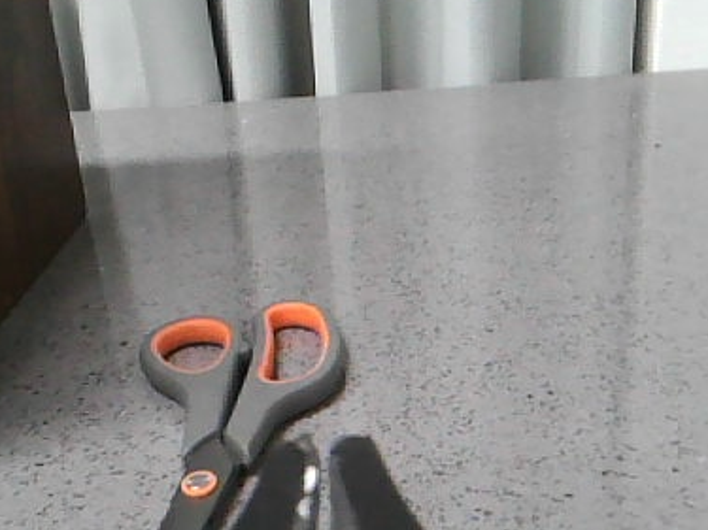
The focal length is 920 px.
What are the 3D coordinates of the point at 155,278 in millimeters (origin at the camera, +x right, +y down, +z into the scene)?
(-95, 6, 439)

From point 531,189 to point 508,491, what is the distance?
27.0cm

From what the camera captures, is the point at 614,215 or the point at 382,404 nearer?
the point at 382,404

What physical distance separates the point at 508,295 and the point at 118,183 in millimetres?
285

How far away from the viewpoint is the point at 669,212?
1.574 feet

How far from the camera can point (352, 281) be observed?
1.397ft

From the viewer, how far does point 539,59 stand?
2.466ft

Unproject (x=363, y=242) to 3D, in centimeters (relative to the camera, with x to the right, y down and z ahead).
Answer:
(0.5, -1.2, 46.8)

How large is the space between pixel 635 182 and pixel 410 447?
0.922ft

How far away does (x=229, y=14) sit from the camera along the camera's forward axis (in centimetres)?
71.4

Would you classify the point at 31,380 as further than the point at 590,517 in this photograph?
Yes

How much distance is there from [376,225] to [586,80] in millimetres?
331

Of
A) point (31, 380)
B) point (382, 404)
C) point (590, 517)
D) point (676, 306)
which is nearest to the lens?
point (590, 517)

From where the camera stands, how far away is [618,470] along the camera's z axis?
11.30 inches

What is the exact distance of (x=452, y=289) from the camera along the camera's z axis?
41.1 cm

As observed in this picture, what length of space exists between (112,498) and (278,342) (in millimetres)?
107

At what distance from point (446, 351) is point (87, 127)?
1.439 feet

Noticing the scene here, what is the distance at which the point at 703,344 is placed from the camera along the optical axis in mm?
355

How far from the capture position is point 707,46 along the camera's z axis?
73.5cm

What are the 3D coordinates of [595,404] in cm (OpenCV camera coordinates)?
(8.3, 4.8, 32.1)

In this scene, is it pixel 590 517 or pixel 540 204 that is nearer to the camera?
pixel 590 517

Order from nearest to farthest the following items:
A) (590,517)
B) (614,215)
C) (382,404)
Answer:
1. (590,517)
2. (382,404)
3. (614,215)

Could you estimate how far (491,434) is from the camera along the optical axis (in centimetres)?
30.8
